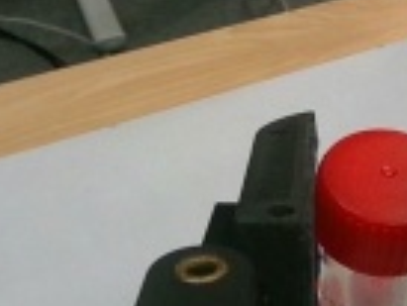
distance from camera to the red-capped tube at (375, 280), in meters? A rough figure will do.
approx. 0.09 m
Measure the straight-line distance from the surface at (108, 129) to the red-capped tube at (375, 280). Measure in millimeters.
approx. 347 mm
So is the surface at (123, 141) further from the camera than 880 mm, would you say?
no
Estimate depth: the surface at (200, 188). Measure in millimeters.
approx. 380 mm
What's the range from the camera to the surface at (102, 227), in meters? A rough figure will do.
approx. 0.37 m
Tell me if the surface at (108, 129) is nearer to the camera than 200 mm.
no
